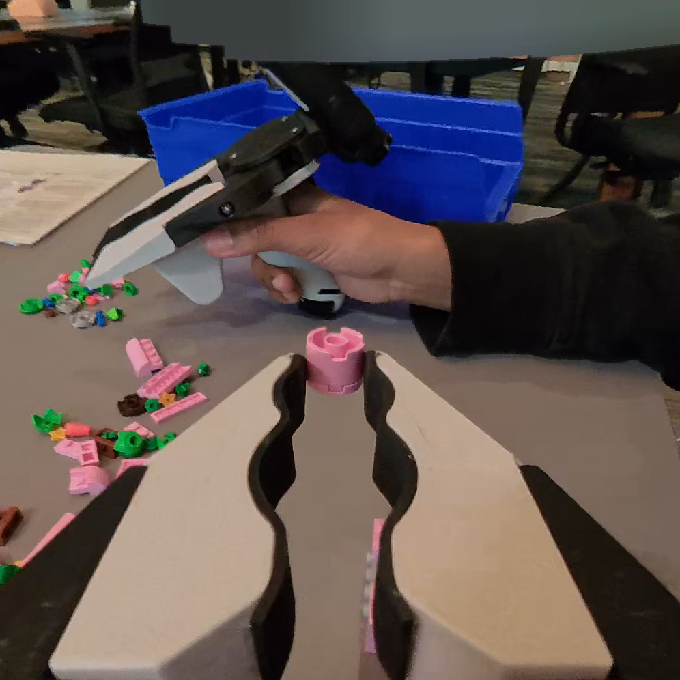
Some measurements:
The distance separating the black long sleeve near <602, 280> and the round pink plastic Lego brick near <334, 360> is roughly 25.9 cm.
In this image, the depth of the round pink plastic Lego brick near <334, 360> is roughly 14.3 cm.
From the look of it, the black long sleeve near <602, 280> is 34.2 cm from the camera.
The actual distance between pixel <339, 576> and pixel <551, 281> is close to 22.4 cm.
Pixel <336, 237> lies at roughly 34.5 cm from the camera.
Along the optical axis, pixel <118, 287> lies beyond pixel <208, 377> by 9.6 cm.
